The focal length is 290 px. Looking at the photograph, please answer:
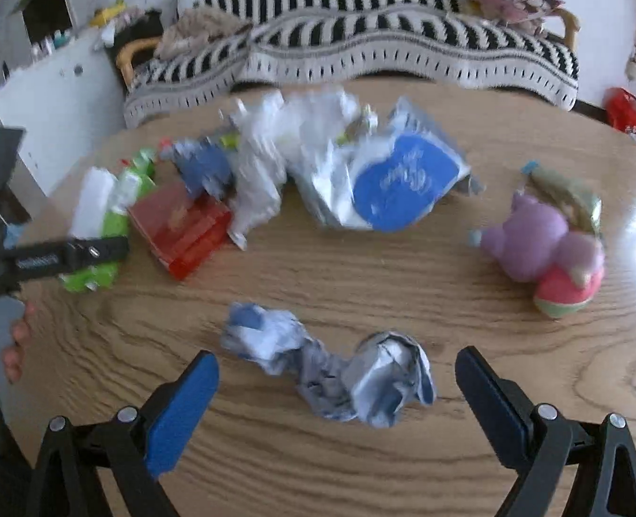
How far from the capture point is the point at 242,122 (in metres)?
0.143

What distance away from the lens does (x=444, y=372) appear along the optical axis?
0.394 ft

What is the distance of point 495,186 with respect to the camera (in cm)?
18.8

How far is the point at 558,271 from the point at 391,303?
0.300 ft

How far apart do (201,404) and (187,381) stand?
0.012 metres

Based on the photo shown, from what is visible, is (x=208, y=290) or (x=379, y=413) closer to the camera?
(x=379, y=413)

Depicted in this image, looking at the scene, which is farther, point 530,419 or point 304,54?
point 304,54

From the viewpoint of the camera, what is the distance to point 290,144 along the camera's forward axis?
0.132 metres

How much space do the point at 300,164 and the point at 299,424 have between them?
4.76 inches

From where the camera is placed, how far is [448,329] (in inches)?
5.21

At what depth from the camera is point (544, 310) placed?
4.46 inches

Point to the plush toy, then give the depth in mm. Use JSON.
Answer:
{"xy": [544, 251], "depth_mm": 113}

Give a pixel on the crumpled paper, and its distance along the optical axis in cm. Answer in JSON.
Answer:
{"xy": [331, 369], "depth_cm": 10.1}

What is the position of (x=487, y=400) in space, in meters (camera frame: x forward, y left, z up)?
(0.073, -0.054, -0.046)

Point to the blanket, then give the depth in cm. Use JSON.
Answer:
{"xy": [383, 43], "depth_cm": 63.8}

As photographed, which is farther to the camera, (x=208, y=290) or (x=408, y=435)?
(x=208, y=290)

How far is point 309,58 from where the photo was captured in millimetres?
693

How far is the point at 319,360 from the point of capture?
10.6 centimetres

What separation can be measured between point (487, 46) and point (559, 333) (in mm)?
870

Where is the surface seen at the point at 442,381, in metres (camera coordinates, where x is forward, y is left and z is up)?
(0.117, -0.057, -0.057)

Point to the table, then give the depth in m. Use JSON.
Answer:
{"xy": [336, 483], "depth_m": 0.098}
